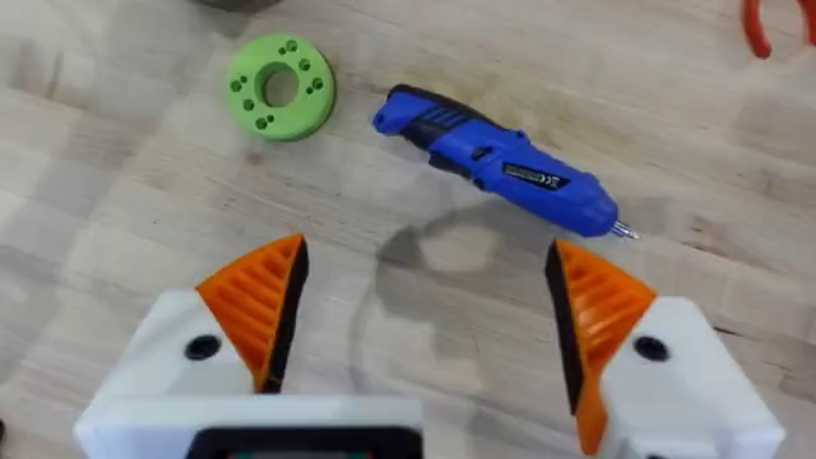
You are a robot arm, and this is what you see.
- What does the blue screwdriver measure lengthwise? Measure in meters. Answer in a sentence.
- It's about 0.197 meters long.
- Distance of the round green disc from the lens? Measure in meters. Answer in a sentence.
- That's 0.386 meters.
- What's the actual width across the round green disc? Measure in meters. Tell me briefly.
- 0.091 meters, roughly.
- If you measured straight from the blue screwdriver at pixel column 486, row 152 to the round green disc at pixel column 278, row 52 with a ruler, what would you get? Measure in meters. Tell me briefly.
- Roughly 0.191 meters.
- What's the depth of the blue screwdriver in this frame? Measure in meters. Answer in a sentence.
- It's 0.356 meters away.
- Before I do anything, I need to know how wide the blue screwdriver is. Measure in meters. Tell me briefly.
- About 0.051 meters, judging by the image.
